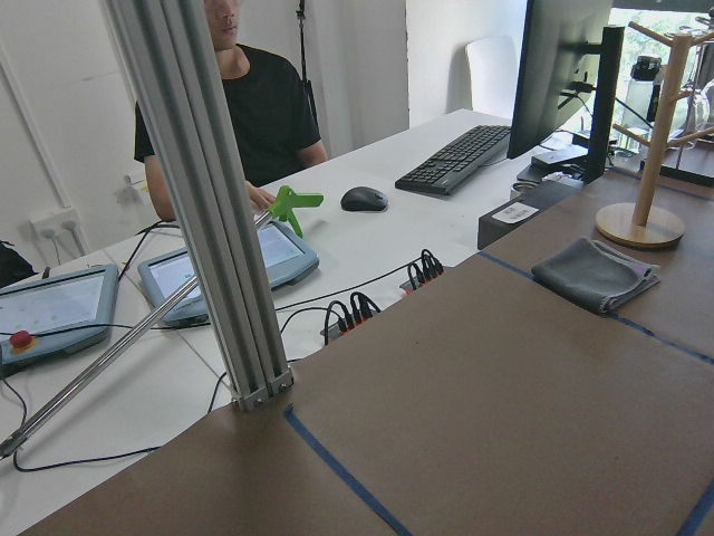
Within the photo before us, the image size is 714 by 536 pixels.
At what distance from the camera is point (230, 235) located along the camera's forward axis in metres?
0.460

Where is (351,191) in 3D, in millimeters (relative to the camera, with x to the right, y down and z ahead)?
(-11, -157, 1023)

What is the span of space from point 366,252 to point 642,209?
16.87 inches

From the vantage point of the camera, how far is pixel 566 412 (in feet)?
1.731

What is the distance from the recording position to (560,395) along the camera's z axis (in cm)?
54.3

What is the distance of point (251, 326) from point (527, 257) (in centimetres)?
40.1

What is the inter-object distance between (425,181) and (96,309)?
2.134ft

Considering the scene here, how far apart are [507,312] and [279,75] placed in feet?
3.194

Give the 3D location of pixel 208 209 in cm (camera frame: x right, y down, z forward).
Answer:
(-12.6, -5.2, 43.9)

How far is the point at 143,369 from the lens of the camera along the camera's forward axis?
2.405 feet

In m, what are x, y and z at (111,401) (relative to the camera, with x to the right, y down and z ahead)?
(-0.328, 0.173, 0.689)

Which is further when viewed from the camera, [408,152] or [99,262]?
[408,152]

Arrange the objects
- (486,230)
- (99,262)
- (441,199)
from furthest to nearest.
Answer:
(441,199)
(99,262)
(486,230)

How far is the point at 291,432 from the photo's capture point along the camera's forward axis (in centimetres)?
52.9

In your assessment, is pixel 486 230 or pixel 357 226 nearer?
pixel 486 230

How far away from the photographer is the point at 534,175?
3.322 ft

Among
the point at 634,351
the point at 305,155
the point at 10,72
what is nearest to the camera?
the point at 634,351

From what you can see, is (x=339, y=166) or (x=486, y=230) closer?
(x=486, y=230)

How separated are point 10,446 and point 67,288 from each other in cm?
30.9

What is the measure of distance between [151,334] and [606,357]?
629 millimetres

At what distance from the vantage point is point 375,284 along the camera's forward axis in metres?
0.834

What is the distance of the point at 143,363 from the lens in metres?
0.742

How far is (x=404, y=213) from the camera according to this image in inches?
39.29
